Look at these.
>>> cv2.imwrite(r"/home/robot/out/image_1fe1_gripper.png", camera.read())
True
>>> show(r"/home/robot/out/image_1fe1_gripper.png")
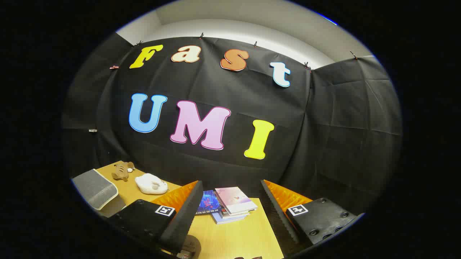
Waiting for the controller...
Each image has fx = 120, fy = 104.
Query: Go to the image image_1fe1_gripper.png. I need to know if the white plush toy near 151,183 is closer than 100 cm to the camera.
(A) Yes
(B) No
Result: (A)
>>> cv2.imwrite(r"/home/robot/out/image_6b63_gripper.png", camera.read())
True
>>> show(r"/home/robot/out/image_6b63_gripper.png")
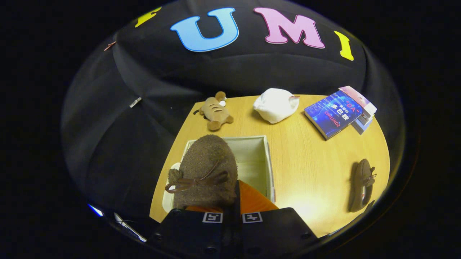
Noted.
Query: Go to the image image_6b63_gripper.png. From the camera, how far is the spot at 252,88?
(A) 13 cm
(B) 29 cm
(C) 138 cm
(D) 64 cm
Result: (D)
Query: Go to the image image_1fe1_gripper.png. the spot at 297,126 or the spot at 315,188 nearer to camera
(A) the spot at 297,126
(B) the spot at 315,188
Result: (B)
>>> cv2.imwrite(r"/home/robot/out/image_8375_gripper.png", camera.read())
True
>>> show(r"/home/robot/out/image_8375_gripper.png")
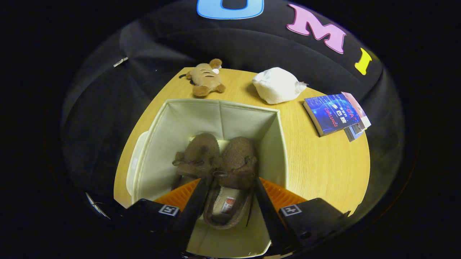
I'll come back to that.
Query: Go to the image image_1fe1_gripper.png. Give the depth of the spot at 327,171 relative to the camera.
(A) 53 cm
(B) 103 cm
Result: (A)
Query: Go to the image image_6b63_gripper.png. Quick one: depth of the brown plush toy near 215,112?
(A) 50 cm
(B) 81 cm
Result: (A)
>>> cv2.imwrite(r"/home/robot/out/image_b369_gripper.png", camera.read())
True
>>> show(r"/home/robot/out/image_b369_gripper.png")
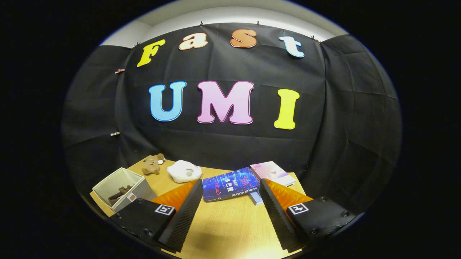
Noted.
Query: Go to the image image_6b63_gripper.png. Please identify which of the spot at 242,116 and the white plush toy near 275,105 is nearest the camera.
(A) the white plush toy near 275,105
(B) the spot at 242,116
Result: (A)
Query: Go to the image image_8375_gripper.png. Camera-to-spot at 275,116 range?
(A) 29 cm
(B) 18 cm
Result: (B)
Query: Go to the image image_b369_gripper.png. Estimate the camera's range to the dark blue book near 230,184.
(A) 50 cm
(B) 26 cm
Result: (A)
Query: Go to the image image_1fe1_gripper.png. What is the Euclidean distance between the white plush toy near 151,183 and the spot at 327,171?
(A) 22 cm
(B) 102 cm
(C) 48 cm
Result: (B)
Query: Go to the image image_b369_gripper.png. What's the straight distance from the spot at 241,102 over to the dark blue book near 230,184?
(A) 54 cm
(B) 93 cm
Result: (A)
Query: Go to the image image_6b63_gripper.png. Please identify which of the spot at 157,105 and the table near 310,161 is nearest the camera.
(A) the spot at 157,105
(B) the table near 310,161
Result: (B)
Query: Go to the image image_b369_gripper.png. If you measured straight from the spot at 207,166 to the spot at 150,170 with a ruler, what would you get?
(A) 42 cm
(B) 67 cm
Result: (A)
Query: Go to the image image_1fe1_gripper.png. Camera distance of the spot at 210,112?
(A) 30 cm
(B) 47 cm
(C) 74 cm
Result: (C)
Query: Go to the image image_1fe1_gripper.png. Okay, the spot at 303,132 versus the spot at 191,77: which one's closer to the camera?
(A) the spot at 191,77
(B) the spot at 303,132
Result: (A)
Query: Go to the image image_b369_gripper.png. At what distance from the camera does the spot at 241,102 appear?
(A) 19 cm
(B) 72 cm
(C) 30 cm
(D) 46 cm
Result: (B)
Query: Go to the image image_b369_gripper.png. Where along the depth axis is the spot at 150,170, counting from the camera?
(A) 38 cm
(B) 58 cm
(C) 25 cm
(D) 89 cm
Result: (B)
